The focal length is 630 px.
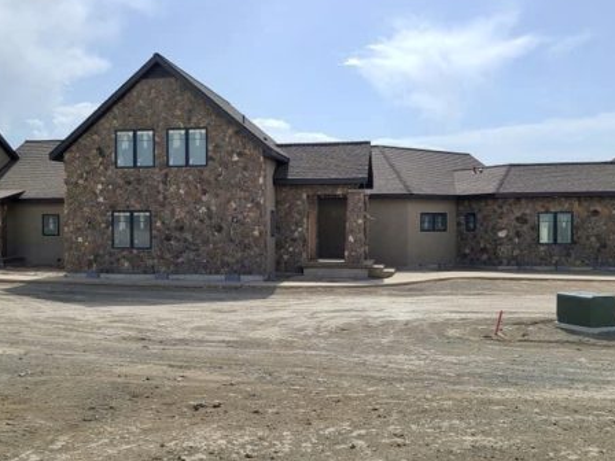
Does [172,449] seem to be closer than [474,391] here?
Yes

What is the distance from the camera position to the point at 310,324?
1350cm

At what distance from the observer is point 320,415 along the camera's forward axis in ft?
22.9

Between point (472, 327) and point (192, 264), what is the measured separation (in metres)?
11.9

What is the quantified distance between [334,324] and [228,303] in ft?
14.0

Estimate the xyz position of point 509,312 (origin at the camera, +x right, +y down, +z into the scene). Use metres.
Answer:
(4.90, 1.98, 15.43)

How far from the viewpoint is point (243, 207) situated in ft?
72.4

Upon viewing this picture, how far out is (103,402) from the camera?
7.37m

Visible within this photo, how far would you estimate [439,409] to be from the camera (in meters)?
7.24

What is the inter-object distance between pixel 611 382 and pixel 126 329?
8.68m

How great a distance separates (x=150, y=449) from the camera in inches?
231

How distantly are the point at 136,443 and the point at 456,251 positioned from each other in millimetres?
24879

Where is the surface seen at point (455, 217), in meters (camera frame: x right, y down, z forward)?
(6.81, -0.60, 29.43)

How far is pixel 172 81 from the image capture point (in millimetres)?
22403

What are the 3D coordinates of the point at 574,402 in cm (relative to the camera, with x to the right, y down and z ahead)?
(319, 206, 761)

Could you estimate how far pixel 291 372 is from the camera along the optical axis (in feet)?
29.6

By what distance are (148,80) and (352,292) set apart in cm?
1057

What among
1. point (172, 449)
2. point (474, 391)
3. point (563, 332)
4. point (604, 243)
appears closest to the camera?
point (172, 449)

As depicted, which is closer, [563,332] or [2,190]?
[563,332]

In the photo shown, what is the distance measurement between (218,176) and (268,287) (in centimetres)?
464

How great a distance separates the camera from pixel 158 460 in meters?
5.60

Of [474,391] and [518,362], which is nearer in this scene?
[474,391]

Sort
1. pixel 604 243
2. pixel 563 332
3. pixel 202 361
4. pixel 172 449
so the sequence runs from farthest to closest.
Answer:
pixel 604 243 → pixel 563 332 → pixel 202 361 → pixel 172 449
